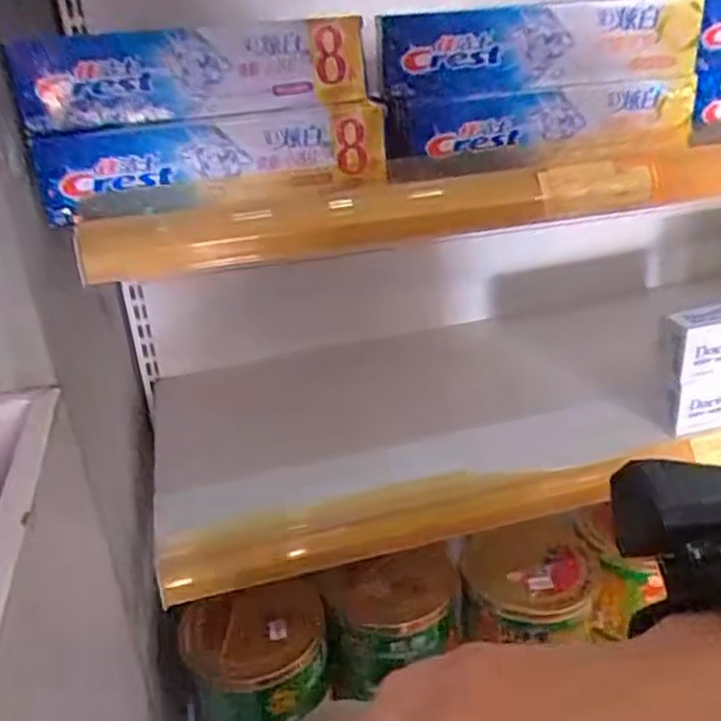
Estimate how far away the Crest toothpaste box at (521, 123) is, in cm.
54.0
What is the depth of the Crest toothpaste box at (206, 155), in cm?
48.1
